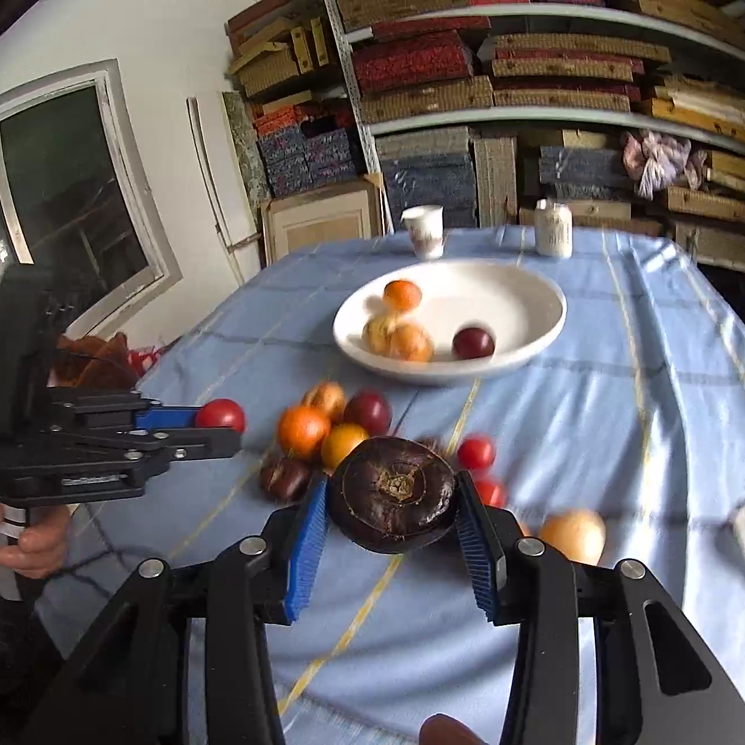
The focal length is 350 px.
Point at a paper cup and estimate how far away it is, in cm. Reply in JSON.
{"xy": [421, 220], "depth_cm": 55.3}
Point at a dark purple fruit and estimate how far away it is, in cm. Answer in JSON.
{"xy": [392, 490], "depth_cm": 10.9}
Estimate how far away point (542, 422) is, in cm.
26.6
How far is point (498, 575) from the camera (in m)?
0.071
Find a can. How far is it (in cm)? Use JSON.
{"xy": [552, 218], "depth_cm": 46.5}
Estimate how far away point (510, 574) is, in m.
0.072
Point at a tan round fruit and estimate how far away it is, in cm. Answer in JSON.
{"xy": [577, 531], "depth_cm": 16.5}
